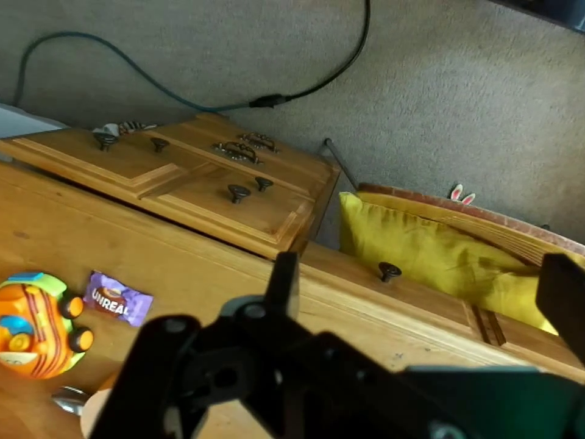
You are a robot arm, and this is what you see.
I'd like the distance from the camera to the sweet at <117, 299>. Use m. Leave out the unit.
0.515
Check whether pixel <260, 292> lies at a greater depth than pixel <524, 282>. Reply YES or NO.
NO
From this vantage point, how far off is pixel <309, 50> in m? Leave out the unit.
1.113
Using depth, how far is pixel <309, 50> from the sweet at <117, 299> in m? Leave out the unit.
0.819
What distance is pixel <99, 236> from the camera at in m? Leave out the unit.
0.513
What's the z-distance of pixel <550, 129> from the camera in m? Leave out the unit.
1.054
